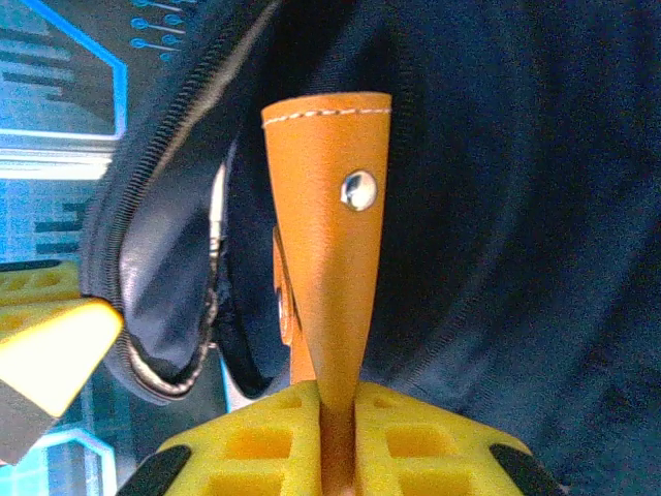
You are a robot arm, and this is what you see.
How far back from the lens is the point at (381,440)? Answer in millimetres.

I'd estimate 64 millimetres.

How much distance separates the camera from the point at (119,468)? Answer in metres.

Roughly 0.720 metres.

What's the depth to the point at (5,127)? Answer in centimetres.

That's 67.2 centimetres.

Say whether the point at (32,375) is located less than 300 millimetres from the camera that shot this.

yes

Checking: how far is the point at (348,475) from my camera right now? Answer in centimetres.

Close to 8.0 centimetres.

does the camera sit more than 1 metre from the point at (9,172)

no

